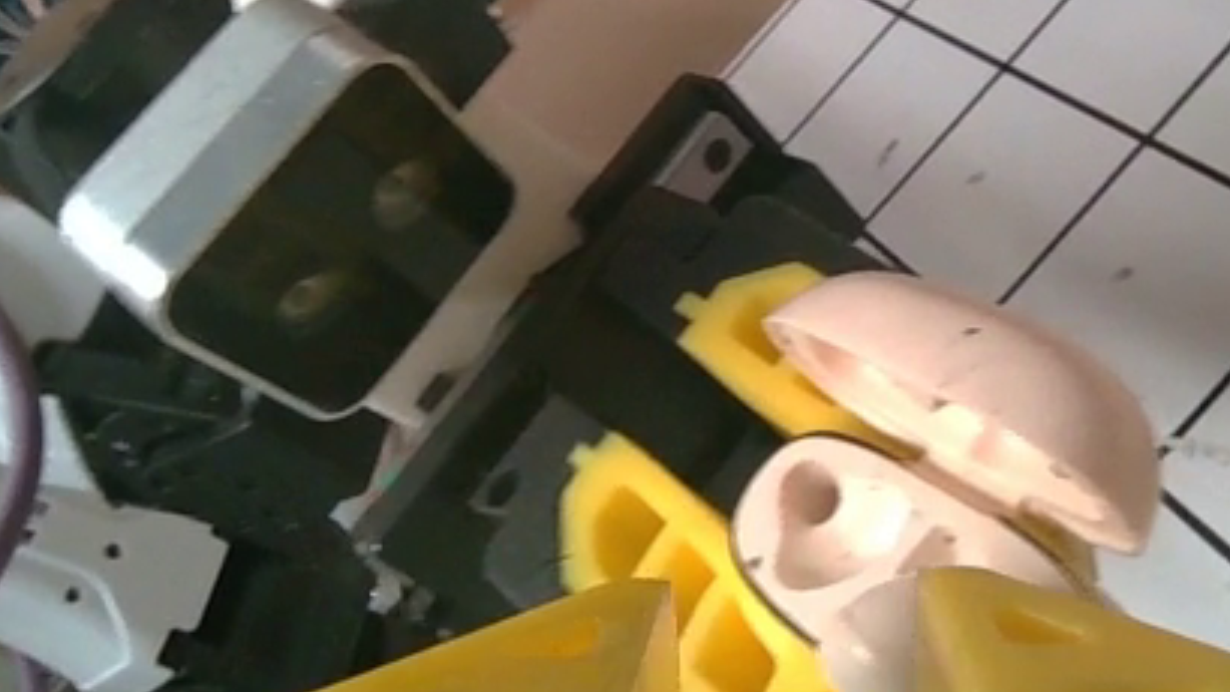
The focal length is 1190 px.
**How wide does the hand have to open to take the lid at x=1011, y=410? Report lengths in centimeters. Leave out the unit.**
1.7

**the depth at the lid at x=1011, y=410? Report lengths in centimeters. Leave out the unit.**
11.3

